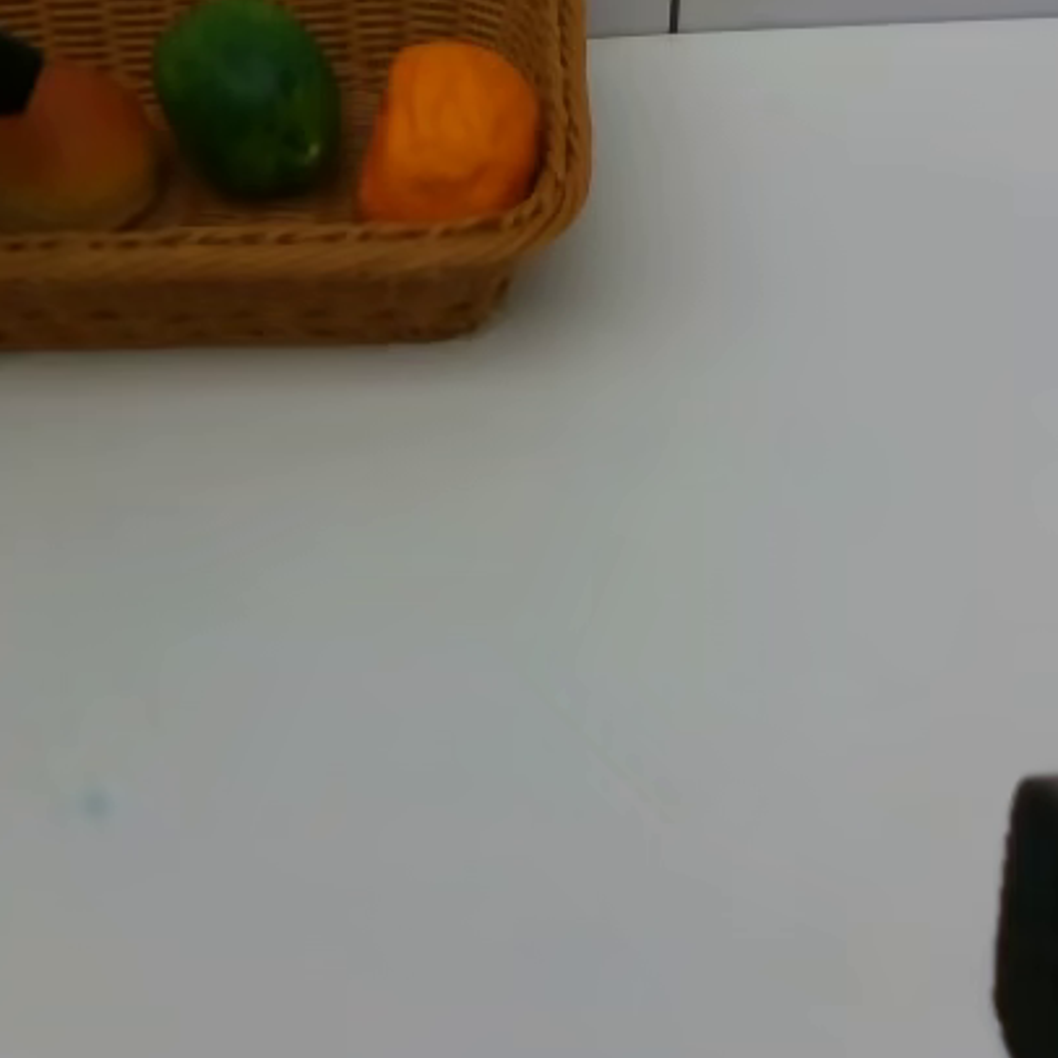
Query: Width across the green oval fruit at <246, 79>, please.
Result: 6.5 cm, roughly.
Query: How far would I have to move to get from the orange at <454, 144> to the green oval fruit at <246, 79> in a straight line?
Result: I'd say 9.3 cm.
